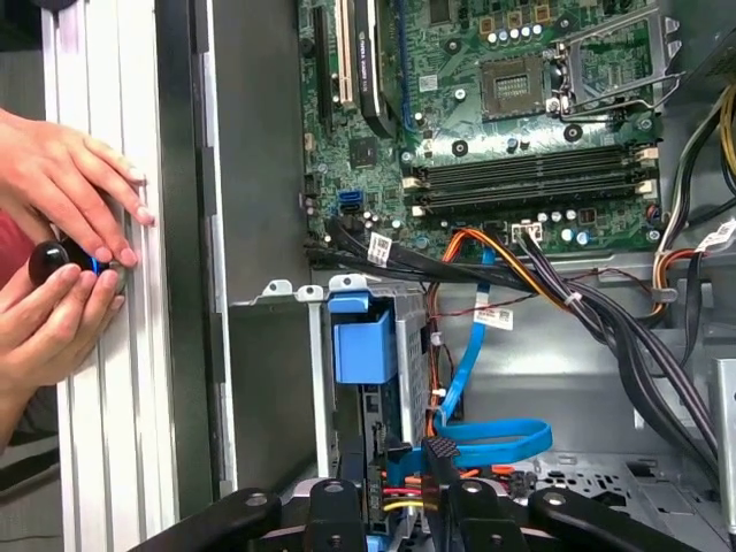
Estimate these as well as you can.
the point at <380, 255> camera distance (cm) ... 27.2
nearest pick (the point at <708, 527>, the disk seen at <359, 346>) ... disk seen at <359, 346>
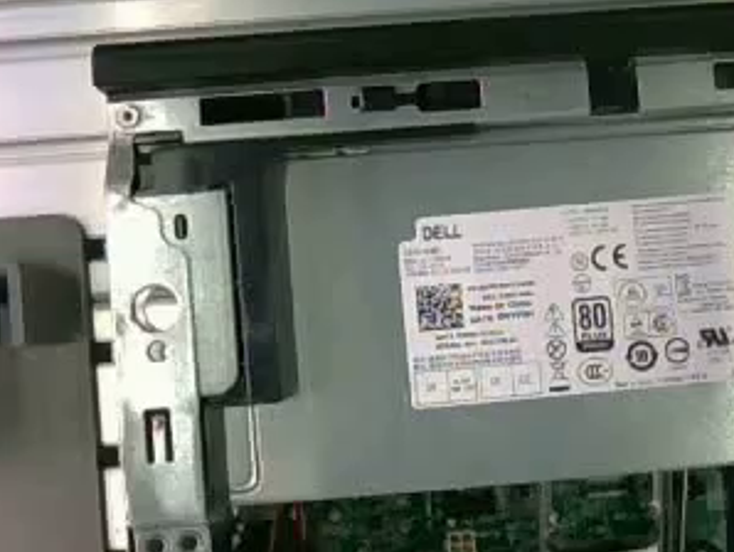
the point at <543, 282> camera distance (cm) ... 21.9
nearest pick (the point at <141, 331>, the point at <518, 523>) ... point at <141, 331>
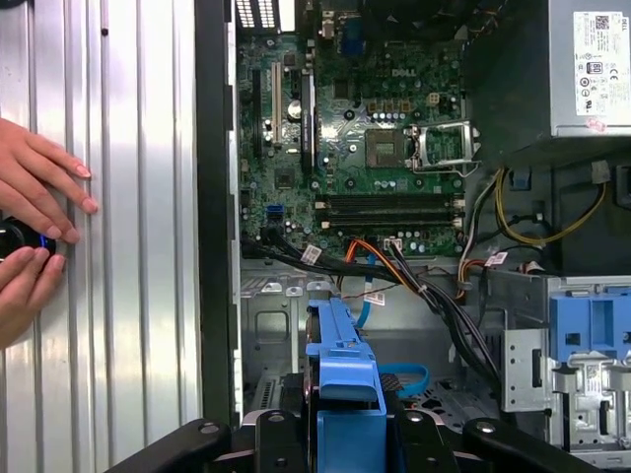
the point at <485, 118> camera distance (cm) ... 39.1
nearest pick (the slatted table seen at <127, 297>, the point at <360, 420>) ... point at <360, 420>
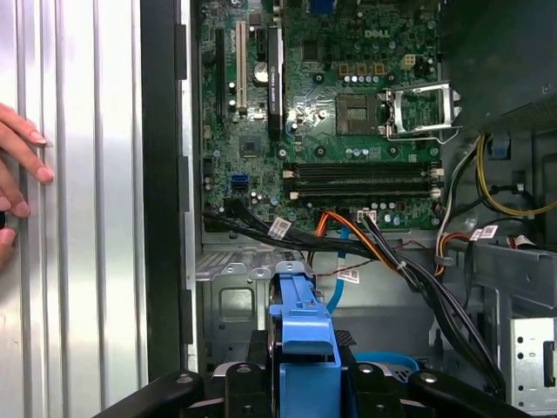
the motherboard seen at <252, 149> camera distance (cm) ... 34.9
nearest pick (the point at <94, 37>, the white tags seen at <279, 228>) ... white tags seen at <279, 228>
